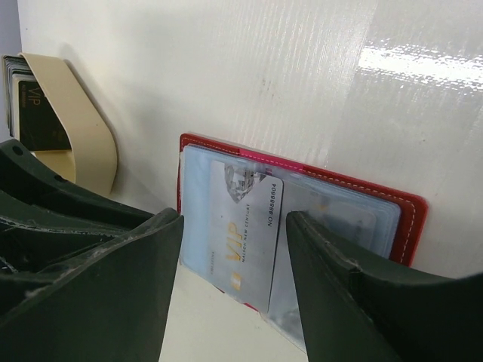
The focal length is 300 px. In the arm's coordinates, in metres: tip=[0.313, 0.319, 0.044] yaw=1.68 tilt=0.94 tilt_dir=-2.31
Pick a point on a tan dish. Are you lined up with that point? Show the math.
Tan dish: pixel (76, 128)
Spot straight below the gripper: (263, 207)
Gap right in the picture ≈ -0.190 m
Gap up in the picture ≈ 0.039 m
Picture right, in the arm's axes = (cos(yaw), sin(yaw)) = (cos(1.68), sin(1.68)) = (-0.109, 0.994)
Picture up, in the arm's axes = (-sin(yaw), cos(yaw)) = (-0.994, -0.109)
Move = gap right × picture right + gap up × picture up = -0.190 × (-0.109, 0.994) + 0.039 × (-0.994, -0.109) = (-0.018, -0.193) m
New position = tip + move = (0.313, 0.319) + (-0.018, -0.193) = (0.295, 0.126) m
Length of the move = √((-0.018)² + (-0.193)²) = 0.194 m
Lined up (within 0.02 m)? 0.194 ≥ 0.02, so no
